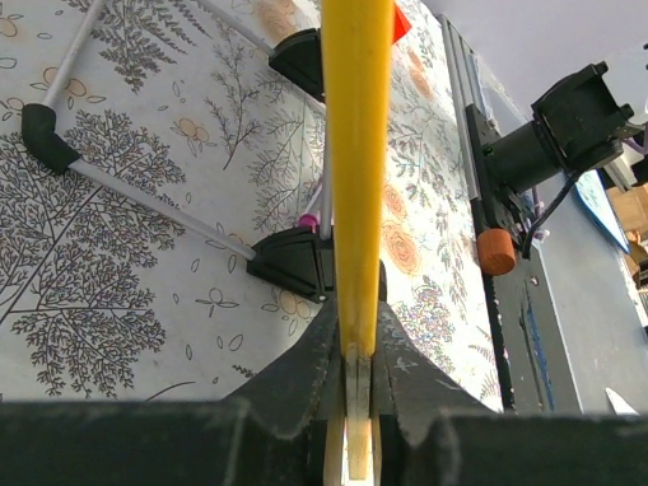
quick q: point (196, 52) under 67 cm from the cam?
yep

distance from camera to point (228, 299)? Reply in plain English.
The distance between the lens and point (228, 299) is 23.3 cm.

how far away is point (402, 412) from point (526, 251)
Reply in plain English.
Measured in 3D, the distance from point (526, 251) to point (402, 412) is 49.6 cm.

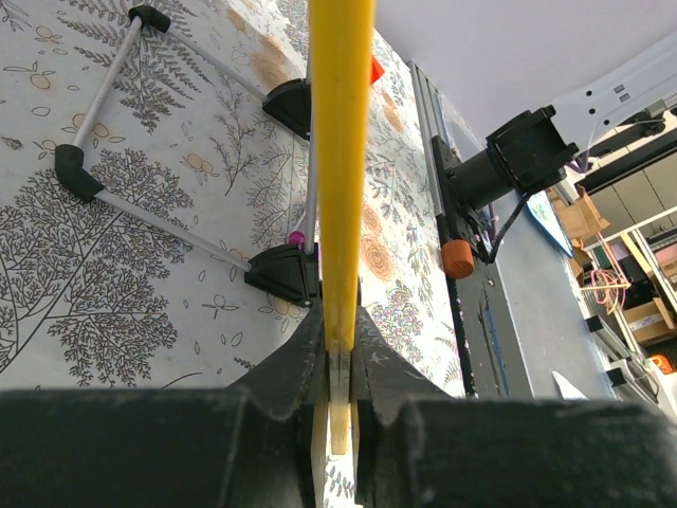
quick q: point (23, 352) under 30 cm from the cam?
yep

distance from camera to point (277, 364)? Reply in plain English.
The distance between the lens and point (277, 364) is 9.4 cm.

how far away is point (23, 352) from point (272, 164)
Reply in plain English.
Measured in 3D, the distance from point (272, 164) to point (23, 352) is 20.0 cm.

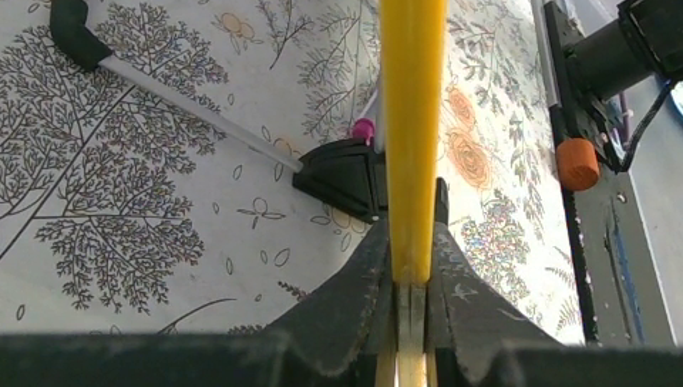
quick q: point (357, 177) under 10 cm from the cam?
nope

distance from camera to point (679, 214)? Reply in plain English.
The distance between the lens and point (679, 214) is 63.1 cm.

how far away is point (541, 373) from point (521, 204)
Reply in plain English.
Measured in 3D, the distance from point (521, 204) to point (541, 373) is 37.0 cm.

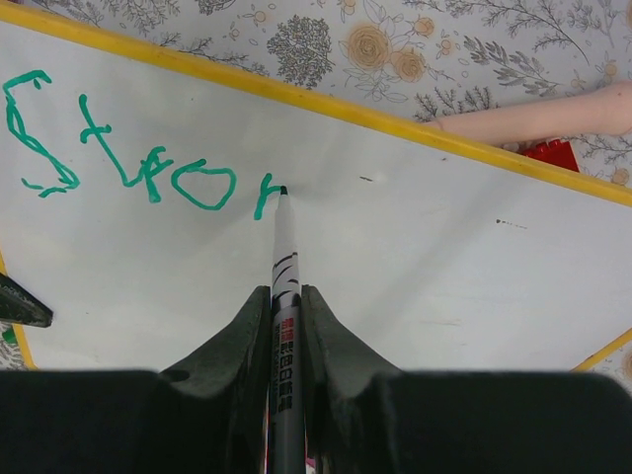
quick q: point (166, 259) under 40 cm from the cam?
yep

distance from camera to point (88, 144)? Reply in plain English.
The distance between the lens and point (88, 144) is 17.2 cm.

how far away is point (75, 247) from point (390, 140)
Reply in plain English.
Measured in 3D, the distance from point (390, 140) to point (75, 247) is 16.6 cm.

